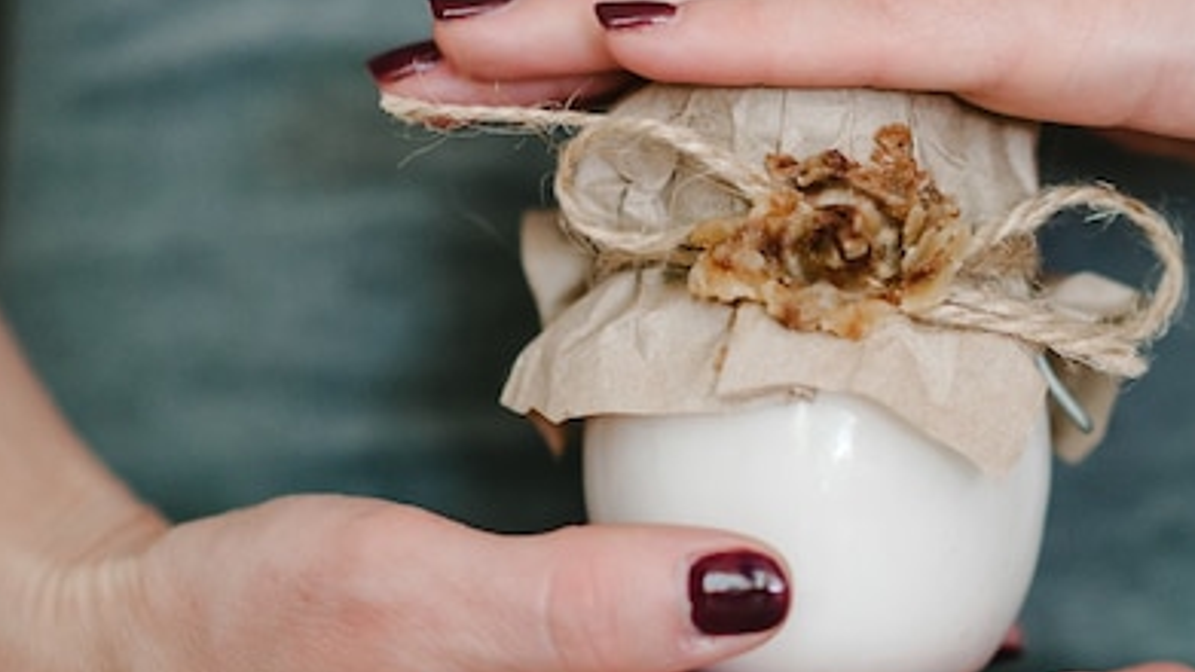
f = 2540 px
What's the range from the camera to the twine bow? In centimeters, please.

34.6 cm.

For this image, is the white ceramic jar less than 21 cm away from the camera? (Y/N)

N.

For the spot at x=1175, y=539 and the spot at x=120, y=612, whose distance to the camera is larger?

The spot at x=1175, y=539.

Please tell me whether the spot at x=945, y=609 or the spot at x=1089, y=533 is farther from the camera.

The spot at x=1089, y=533.

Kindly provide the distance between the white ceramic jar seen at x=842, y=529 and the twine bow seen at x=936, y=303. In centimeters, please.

3.4 cm.

